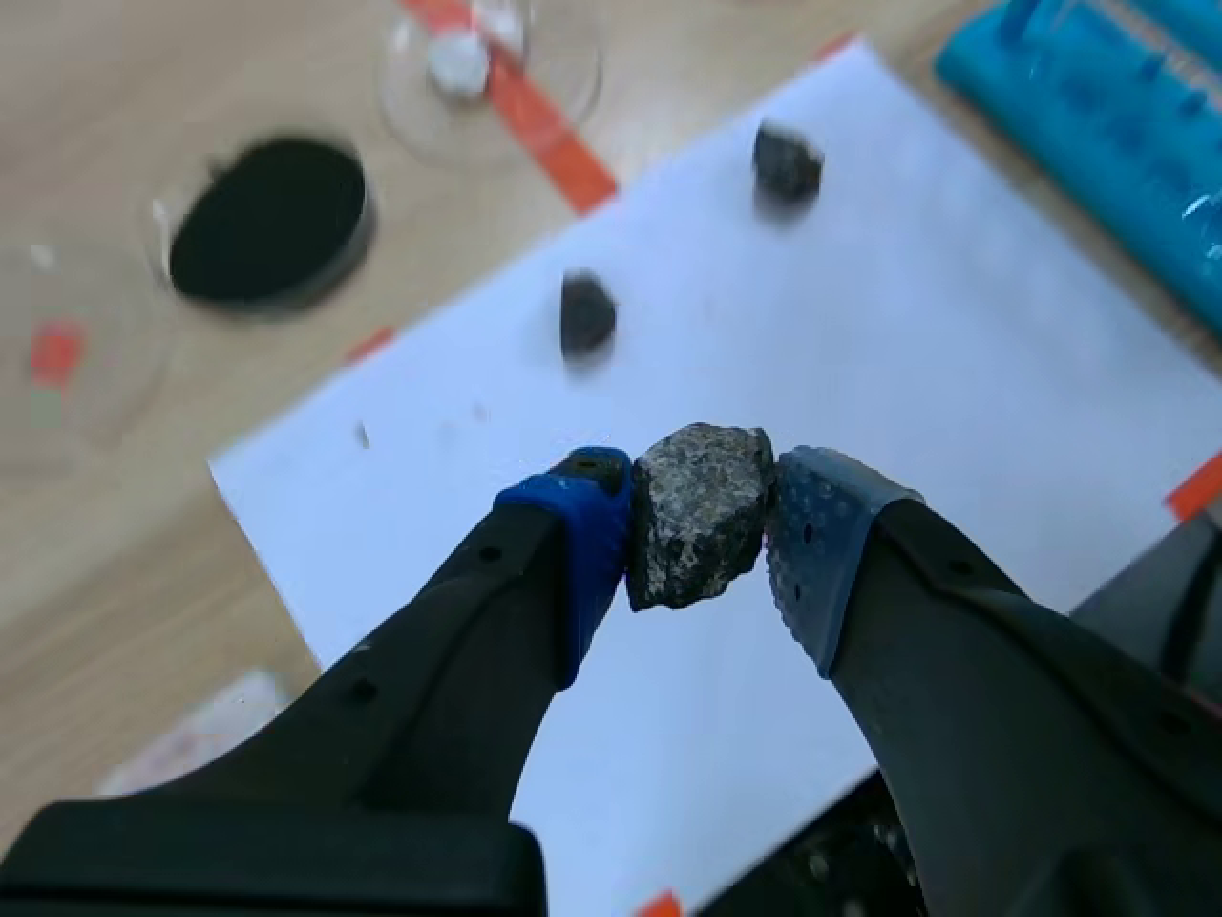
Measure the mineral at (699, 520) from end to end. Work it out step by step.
Physical span ≈ 3.5 cm
Opposite edges: (693, 601), (708, 424)
Span in pixels = √((708 - 693)² + (601 - 424)²) = 178 px
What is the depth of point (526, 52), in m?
0.295
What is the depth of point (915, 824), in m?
0.104
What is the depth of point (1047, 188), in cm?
26.9
